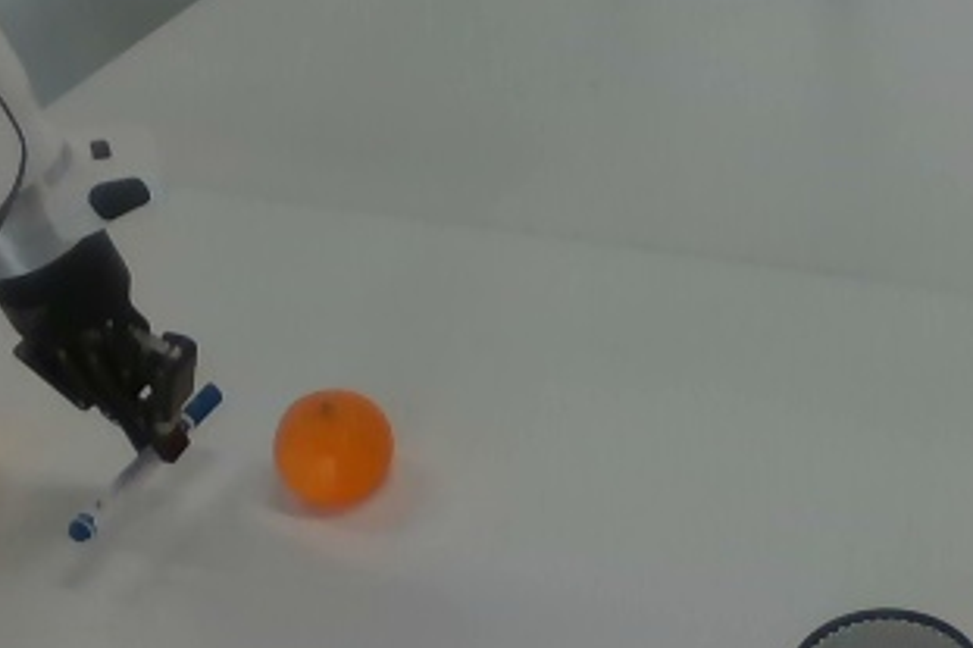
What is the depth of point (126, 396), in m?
1.153
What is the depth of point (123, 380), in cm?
114.9
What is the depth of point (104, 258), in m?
1.105
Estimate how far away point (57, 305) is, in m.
1.091
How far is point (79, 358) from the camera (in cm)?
115.4
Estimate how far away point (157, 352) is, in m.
1.125
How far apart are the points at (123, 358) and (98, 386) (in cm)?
4.8
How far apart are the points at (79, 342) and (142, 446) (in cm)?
9.6
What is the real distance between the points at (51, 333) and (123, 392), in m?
0.068
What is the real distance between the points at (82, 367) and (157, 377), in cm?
5.9
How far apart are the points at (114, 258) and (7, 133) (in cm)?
14.1
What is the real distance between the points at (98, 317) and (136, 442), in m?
0.125
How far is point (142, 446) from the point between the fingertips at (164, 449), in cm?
1.4
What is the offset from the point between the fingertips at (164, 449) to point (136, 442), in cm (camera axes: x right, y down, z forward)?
-1.6, -0.5, -1.1
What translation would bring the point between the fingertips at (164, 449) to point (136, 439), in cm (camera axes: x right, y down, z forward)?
-1.6, -0.7, -1.1
